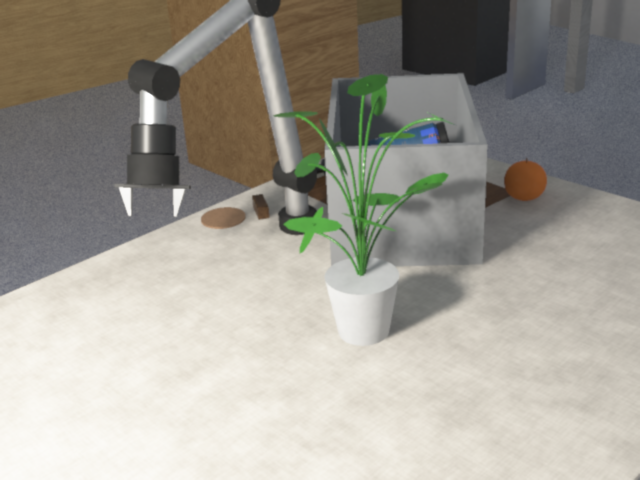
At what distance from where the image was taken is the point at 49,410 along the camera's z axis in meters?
1.18

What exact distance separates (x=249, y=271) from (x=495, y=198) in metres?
0.53

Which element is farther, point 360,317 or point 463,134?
point 463,134

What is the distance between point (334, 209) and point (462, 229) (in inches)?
8.58

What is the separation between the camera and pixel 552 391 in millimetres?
1159

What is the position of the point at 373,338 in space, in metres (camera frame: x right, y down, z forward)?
(0.079, 0.146, 1.271)

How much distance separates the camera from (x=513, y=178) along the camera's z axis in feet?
5.39

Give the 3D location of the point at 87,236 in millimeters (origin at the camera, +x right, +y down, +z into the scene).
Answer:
(-901, -14, 3318)

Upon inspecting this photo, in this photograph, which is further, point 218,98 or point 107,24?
point 107,24

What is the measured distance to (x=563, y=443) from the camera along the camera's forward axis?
1068 mm

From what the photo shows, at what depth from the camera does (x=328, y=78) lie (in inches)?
139.71

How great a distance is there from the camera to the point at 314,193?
1761mm

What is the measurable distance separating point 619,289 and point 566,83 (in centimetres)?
334.2

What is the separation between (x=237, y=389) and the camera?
1200 millimetres

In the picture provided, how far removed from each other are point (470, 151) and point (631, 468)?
21.96 inches

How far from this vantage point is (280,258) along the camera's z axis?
60.15 inches

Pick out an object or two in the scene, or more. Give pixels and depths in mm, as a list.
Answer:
- block (260, 206): 1659 mm

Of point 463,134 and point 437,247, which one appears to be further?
point 463,134
